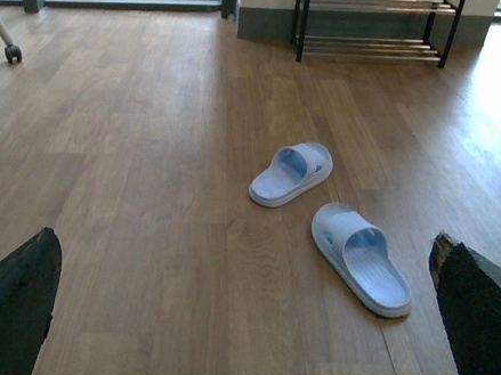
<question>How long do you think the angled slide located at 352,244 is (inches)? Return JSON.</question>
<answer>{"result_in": 8.4}</answer>
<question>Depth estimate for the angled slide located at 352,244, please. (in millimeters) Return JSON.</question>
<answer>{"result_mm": 739}</answer>
